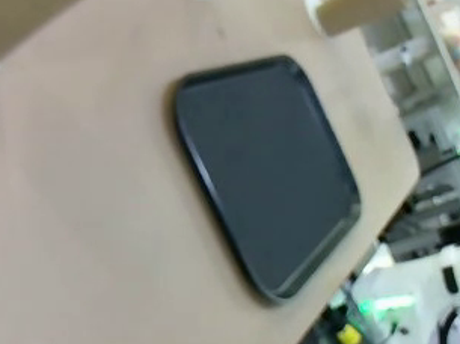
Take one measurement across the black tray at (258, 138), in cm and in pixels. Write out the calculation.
Physical size ≈ 26.2 cm
Edges: (225, 69), (318, 265)
Size in the image = √((318 − 225)² + (265 − 69)²) = 217 px
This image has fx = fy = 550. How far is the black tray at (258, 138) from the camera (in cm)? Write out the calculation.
Depth = focal length × physical size / size in the image = 550 × 26.2 / 217 = 66.4 cm
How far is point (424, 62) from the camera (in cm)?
240.9
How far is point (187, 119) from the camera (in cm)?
55.1
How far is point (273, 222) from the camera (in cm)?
62.3
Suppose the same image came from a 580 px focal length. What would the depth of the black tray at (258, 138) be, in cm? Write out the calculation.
Depth = focal length × physical size / size in the image = 580 × 26.2 / 217 = 70.0 cm
